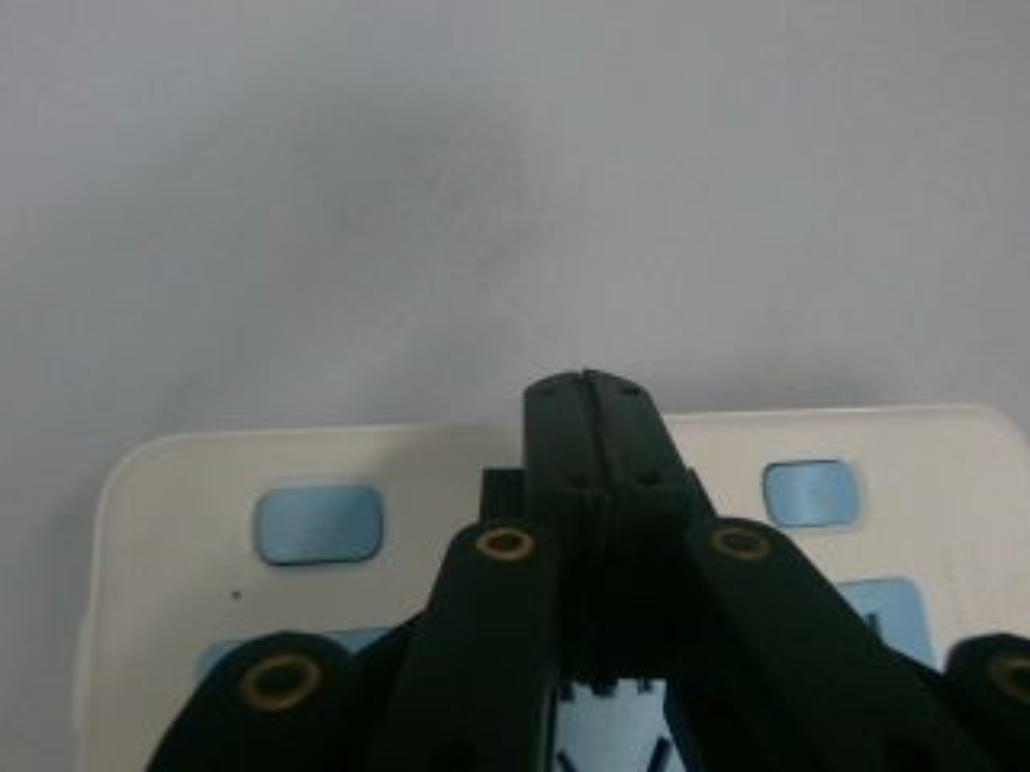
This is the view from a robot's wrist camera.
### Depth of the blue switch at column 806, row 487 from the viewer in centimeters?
12.6 cm

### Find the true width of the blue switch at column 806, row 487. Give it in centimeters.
1.2 cm

